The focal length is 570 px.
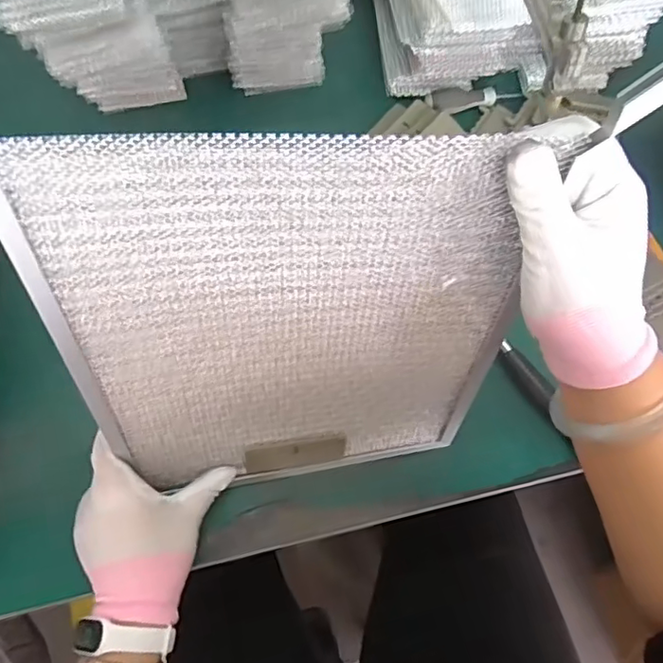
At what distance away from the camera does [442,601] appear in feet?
2.113

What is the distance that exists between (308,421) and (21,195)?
27.1 centimetres

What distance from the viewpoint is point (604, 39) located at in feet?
2.105

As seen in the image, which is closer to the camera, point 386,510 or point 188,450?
point 188,450

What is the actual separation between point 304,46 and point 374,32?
155 millimetres

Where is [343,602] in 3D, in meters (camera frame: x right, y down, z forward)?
(0.024, 0.561, 1.190)

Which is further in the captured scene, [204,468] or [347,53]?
[347,53]

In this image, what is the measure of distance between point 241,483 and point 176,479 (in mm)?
56

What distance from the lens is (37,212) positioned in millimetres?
271

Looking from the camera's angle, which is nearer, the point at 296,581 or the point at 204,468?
the point at 204,468

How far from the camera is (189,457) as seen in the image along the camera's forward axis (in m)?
0.470

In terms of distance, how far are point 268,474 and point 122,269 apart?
0.256 metres

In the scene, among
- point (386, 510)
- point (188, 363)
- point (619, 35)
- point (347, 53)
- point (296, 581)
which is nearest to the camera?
point (188, 363)

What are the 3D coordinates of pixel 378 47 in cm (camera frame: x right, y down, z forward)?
(6.1, -37.0, 73.9)

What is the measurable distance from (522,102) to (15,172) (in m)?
0.627

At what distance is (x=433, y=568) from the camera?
0.657 m

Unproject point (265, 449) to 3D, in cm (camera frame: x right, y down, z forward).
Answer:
(-5.5, 9.8, 47.7)

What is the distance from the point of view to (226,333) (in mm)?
361

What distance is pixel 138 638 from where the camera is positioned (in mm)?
406

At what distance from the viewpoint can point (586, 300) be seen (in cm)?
28.6

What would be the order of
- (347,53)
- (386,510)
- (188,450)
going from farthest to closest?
(347,53) → (386,510) → (188,450)

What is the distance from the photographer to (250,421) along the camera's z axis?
44.7cm

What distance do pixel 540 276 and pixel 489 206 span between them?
43 mm
